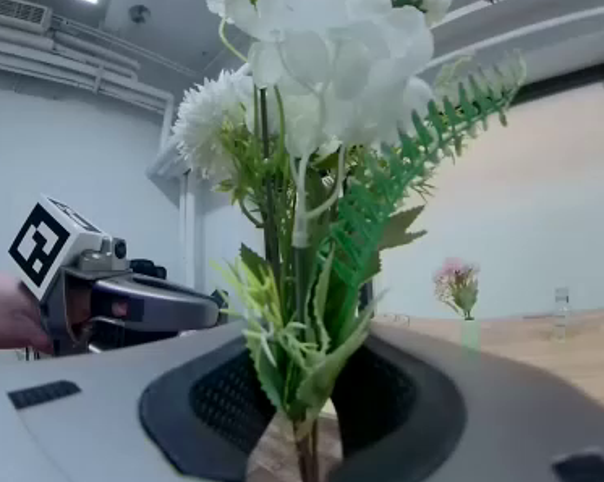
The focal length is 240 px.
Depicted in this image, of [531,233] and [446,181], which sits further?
[446,181]

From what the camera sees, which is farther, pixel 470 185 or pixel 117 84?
pixel 117 84

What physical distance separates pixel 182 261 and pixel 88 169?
127.0cm

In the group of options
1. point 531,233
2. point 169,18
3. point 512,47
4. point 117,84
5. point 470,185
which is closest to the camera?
point 512,47

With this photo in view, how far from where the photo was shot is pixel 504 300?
1.042 m

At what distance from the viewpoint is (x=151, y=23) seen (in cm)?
143.1

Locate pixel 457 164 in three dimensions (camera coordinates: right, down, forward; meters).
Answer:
(0.861, -0.401, 1.166)

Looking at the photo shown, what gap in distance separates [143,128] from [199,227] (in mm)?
1230

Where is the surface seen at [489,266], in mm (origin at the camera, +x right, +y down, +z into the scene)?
(960, 158, 1088)

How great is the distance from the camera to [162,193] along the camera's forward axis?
2326 millimetres

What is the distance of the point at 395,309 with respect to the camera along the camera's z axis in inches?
57.25

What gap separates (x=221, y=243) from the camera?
7.073 ft

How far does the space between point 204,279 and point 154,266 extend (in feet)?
1.644

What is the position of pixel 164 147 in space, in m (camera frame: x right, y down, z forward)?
(-1.168, -0.753, 1.798)

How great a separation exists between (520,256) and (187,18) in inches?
115.31

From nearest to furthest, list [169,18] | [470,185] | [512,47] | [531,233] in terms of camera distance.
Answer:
[512,47]
[531,233]
[470,185]
[169,18]

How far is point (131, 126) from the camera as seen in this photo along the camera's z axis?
2.045 metres

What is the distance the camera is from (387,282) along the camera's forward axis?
1.486 m

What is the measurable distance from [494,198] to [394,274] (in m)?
0.715

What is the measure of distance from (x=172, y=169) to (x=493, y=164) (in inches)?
100.91

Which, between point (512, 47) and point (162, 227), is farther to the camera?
point (162, 227)

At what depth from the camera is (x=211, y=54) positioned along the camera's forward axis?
1.939m

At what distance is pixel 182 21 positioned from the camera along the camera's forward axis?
149.2 centimetres
